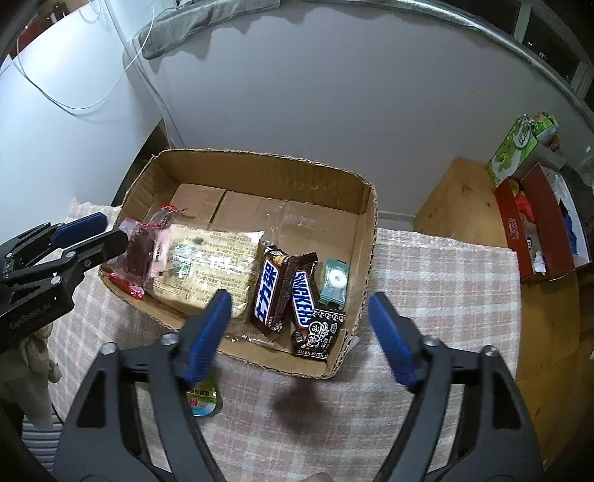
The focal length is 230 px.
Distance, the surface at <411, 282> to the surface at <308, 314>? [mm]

The direct distance between the surface at <411, 282> and the surface at <308, 314> works out to 112 mm.

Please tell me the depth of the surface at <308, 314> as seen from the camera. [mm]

The z-distance from the camera to the surface at <308, 314> is 183 mm.

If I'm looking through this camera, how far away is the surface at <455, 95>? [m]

Seen from the camera, the surface at <455, 95> lies at a depth of 0.396 m.

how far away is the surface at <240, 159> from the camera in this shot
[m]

Seen from the camera, the surface at <240, 159> lies at a depth of 0.220 m.

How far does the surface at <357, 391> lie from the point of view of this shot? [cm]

In camera coordinates, the surface at <357, 391> has a depth of 17.2 cm.

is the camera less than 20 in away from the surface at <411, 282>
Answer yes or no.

yes

